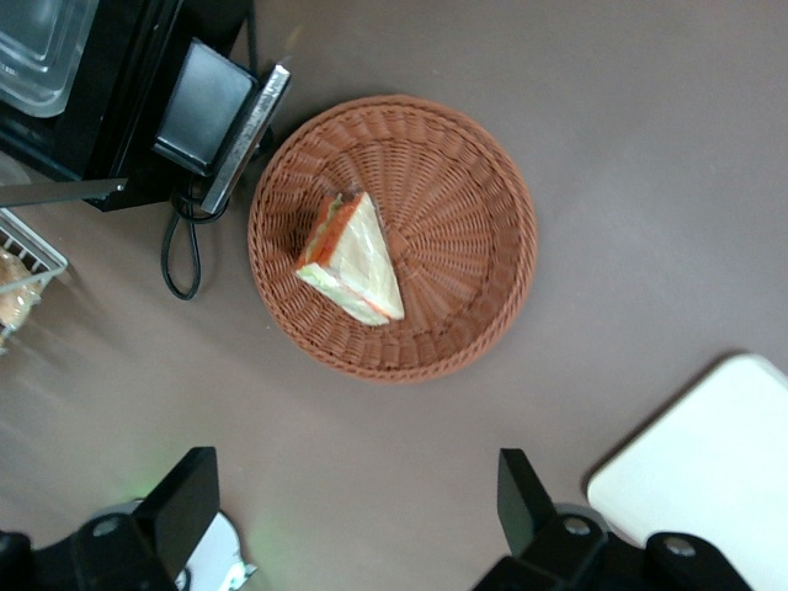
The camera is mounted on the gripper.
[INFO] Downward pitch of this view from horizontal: 73 degrees
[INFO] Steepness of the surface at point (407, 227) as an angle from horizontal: 2 degrees
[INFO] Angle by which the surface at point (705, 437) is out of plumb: 89 degrees
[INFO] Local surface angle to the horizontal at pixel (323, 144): 60 degrees
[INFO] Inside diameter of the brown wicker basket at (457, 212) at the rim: 274mm
